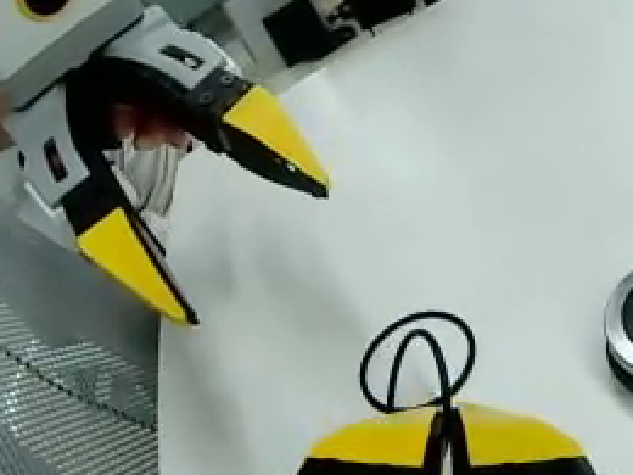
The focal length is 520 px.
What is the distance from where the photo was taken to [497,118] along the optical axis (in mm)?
267

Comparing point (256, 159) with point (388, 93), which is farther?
point (388, 93)

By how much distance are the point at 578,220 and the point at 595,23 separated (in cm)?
20.3

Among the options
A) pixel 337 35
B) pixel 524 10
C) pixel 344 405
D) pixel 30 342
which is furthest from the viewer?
pixel 337 35

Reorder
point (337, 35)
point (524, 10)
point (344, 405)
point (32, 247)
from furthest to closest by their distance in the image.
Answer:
point (337, 35)
point (524, 10)
point (32, 247)
point (344, 405)

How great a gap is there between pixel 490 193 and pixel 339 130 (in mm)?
174

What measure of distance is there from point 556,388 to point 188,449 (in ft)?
0.485

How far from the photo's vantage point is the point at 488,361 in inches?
6.13

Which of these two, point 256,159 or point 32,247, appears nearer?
point 256,159

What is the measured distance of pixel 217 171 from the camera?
17.71 inches

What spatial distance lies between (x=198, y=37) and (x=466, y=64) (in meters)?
0.217

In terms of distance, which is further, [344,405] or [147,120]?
[147,120]

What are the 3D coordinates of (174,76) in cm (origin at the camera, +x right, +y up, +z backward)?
(-6.0, 6.3, -19.8)

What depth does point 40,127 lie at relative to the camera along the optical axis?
195mm

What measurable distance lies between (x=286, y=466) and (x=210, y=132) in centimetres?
12.6

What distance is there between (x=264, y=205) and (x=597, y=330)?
9.49 inches

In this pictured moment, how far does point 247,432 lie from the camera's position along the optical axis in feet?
0.629

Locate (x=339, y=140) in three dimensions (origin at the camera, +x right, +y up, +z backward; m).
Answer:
(0.016, 0.068, -0.360)

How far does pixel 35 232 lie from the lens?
0.292 meters

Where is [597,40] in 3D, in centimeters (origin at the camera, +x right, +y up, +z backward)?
(17.5, 12.3, -27.2)

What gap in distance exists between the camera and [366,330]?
0.200 m

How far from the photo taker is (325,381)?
19.2cm

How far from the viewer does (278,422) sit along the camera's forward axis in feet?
0.614
